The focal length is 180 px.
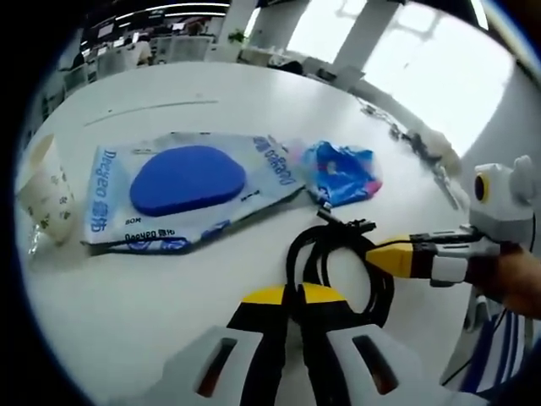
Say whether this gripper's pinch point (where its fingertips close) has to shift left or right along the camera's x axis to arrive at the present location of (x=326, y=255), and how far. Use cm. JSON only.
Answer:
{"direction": "right", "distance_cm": 3.6}

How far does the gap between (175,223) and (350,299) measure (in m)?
0.156

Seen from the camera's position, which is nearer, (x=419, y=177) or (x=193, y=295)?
(x=193, y=295)

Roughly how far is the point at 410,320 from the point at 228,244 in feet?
0.671

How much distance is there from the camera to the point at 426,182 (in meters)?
0.436

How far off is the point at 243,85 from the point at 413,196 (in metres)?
0.494

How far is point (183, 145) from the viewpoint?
0.157 m

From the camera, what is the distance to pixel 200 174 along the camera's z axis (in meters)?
0.145

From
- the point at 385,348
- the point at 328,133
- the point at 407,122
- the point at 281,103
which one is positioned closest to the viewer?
the point at 385,348

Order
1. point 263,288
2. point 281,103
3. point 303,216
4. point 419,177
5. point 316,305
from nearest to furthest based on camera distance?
point 316,305 → point 263,288 → point 303,216 → point 281,103 → point 419,177

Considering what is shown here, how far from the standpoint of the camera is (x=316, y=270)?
0.436 ft

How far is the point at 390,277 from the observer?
0.146 m

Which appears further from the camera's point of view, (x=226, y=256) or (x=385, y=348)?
(x=226, y=256)

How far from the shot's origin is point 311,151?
17.8 cm

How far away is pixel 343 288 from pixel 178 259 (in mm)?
134

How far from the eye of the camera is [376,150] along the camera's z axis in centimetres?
38.5

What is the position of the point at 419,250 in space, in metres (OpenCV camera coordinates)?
(0.103, 0.033, 0.110)

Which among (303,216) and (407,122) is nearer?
(303,216)

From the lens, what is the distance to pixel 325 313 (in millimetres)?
75

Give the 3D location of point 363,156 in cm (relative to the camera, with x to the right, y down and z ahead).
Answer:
(11.2, -7.8, 24.0)

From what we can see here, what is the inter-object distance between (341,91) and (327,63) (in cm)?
228.4

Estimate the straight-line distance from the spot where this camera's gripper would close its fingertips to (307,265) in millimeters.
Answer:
22

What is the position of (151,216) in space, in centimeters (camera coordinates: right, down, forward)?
(-10.8, 0.6, 11.2)

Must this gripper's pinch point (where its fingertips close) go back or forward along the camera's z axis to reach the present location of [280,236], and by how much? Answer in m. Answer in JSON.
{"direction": "forward", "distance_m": 0.027}

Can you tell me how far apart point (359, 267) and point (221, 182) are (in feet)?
0.498

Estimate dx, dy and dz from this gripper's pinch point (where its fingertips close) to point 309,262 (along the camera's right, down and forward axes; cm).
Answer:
(2.0, -0.8, 1.2)

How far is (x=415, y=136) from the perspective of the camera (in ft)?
2.089
